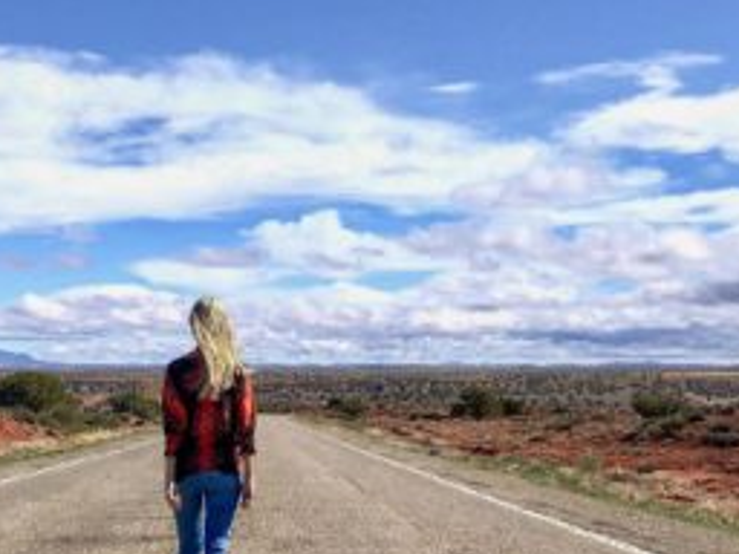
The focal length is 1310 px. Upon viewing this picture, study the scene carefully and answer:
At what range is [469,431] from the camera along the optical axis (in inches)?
2764

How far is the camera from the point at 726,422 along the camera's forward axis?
195 feet

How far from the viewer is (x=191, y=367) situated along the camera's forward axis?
773 cm

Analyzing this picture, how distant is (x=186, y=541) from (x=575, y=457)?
42.2 meters

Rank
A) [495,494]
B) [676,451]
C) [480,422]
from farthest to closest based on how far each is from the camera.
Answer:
[480,422]
[676,451]
[495,494]

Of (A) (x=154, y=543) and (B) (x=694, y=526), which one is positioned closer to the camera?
(A) (x=154, y=543)

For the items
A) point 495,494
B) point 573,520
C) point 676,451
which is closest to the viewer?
point 573,520

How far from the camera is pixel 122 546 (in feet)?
42.9

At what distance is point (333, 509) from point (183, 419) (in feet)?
34.0

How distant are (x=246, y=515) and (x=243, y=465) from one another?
8537 mm

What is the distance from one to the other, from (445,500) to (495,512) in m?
1.94

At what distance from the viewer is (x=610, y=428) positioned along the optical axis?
66806 millimetres

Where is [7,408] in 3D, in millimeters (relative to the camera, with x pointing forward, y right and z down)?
(70318, -19779, 7267)

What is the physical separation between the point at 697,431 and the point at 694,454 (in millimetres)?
8021

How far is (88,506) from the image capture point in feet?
58.2

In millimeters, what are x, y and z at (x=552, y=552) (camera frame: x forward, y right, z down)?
(13613, 1789, 2750)

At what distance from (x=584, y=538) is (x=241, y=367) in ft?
28.0

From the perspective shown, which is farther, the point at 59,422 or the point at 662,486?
the point at 59,422

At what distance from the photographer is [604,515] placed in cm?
1961

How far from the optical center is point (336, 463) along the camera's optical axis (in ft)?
100

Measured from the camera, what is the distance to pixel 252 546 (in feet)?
43.3

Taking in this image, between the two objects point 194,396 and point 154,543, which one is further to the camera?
point 154,543

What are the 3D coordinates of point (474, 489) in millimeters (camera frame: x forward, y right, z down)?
(23883, 1807, 3752)
